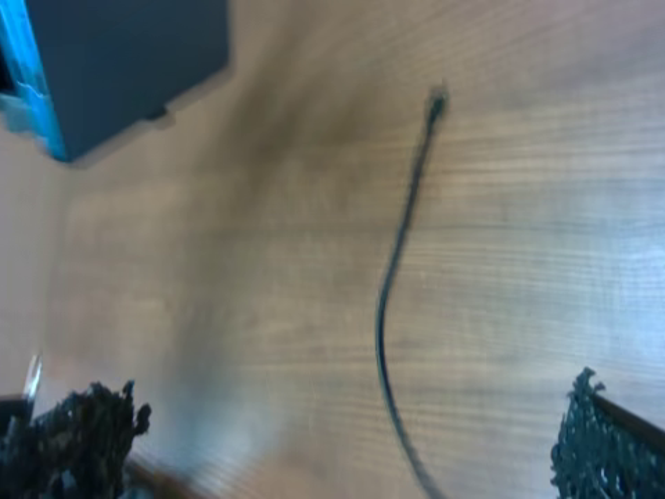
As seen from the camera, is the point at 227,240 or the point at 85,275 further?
the point at 85,275

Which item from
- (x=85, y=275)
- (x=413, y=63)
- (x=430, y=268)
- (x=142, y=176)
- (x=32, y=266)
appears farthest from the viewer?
(x=32, y=266)

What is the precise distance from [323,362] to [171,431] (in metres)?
0.258

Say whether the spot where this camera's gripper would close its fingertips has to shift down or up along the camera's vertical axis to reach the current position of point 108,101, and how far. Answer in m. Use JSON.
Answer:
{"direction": "up", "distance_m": 0.098}

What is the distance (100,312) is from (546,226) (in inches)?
26.58

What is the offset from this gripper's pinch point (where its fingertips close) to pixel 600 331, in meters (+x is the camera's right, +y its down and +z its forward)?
(0.145, 0.011, 0.146)

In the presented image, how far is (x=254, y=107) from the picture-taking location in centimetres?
50.8

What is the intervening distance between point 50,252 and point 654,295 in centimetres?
97.2

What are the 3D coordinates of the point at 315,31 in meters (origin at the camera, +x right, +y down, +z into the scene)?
(-0.017, -0.221, 0.454)

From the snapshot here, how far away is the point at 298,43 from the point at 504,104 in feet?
0.842

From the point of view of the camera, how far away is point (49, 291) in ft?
2.896

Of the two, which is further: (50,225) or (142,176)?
(50,225)

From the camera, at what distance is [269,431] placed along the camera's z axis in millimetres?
410

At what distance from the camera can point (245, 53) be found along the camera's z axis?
0.538 m

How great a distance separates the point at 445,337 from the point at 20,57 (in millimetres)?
269

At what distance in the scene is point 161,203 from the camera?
0.630 meters

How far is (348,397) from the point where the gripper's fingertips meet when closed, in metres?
0.272

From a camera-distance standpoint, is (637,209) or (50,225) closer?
(637,209)

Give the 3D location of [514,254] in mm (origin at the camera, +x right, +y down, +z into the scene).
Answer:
(116, 3, 281)

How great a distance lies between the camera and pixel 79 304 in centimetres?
78.2

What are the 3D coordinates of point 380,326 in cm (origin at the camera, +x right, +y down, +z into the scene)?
(3.7, 5.9, 34.3)

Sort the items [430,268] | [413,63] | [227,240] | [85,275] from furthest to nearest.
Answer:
[85,275], [227,240], [413,63], [430,268]

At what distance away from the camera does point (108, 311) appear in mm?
696

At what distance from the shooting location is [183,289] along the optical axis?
0.553 metres

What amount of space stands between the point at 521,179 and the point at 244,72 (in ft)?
1.226

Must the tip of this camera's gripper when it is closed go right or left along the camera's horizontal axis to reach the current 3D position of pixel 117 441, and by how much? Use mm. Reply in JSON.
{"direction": "left", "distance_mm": 47}

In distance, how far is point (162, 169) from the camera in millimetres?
643
